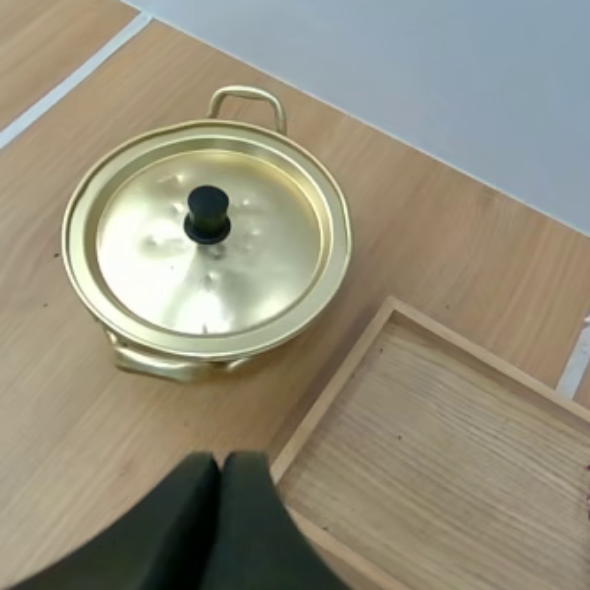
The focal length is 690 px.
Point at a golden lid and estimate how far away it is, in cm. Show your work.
Location: (147, 256)
Opposite edges: (90, 311), (326, 169)
Span in the image = sqrt((326 - 90)**2 + (311 - 169)**2) = 275 px
Real span ~ 16.6 cm
Depth = focal length * real span / span in the image = 690 * 16.6 / 275 = 41.7 cm
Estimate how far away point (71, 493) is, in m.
0.394
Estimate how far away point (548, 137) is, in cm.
47.4
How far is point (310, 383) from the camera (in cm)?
44.1
